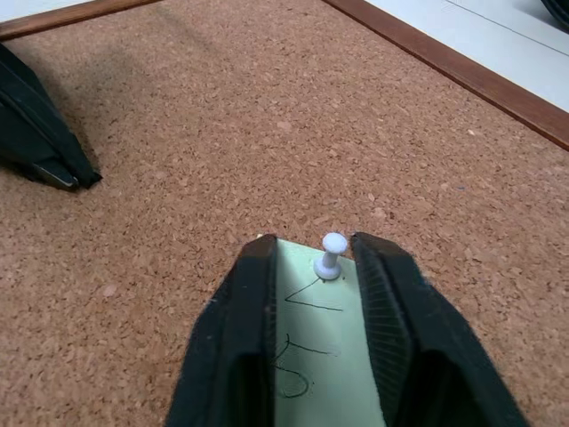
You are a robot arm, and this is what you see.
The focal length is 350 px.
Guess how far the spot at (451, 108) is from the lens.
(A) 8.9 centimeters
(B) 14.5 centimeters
(B) 14.5 centimeters
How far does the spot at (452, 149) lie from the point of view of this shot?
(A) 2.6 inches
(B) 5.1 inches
(B) 5.1 inches
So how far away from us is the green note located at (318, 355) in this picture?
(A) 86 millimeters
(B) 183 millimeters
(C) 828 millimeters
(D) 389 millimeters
(A) 86 millimeters
